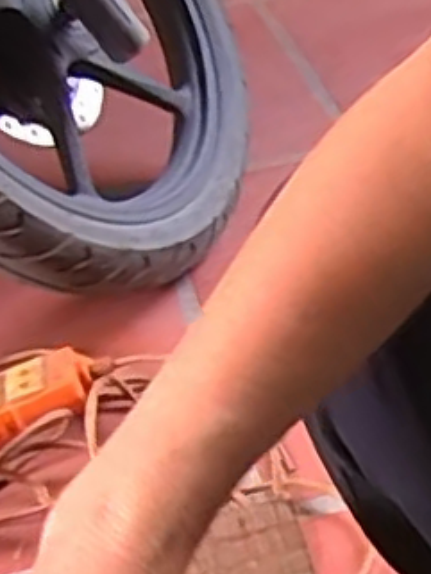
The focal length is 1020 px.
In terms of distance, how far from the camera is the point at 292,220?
352 millimetres

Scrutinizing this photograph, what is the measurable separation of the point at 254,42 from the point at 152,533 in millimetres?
1284

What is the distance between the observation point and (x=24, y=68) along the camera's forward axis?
944mm

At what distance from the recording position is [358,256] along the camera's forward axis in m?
0.343

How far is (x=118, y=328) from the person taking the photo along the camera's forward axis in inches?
39.14

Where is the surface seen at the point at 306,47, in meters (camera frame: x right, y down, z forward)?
(0.133, -0.348, 1.473)

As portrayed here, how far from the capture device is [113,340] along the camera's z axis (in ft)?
3.227

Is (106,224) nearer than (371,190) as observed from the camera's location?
No

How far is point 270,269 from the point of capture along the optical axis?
33.9cm

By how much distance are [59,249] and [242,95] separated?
1.263 ft

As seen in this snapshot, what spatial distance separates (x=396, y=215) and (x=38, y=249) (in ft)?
1.756

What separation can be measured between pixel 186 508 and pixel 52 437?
54.6 centimetres

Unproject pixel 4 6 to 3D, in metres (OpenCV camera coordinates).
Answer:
(-0.188, -0.251, 0.917)

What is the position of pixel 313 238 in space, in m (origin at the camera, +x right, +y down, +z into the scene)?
(0.033, -0.016, 0.342)

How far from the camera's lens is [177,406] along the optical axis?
0.316 m

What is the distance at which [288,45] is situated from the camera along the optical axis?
148.4 centimetres

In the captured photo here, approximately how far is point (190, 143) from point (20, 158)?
18.8 cm

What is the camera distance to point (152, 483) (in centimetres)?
30.1

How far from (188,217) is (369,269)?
0.654m
